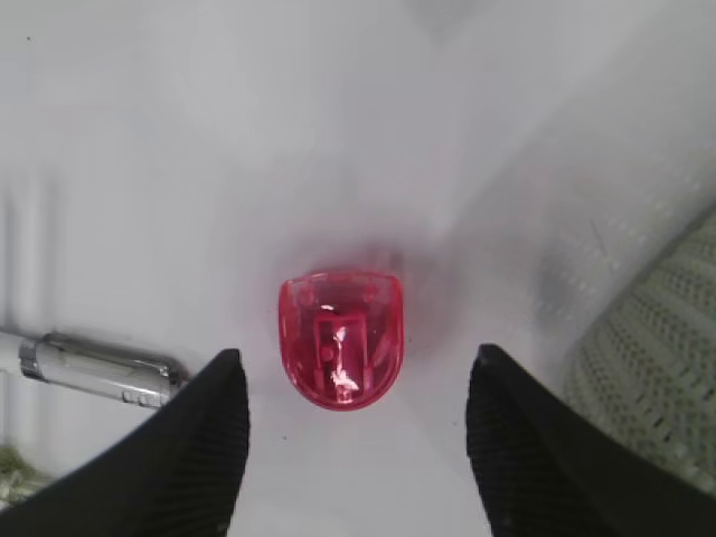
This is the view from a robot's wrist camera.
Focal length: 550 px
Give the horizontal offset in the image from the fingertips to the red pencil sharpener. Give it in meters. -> 0.004 to the left
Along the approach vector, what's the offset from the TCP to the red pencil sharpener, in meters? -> 0.037
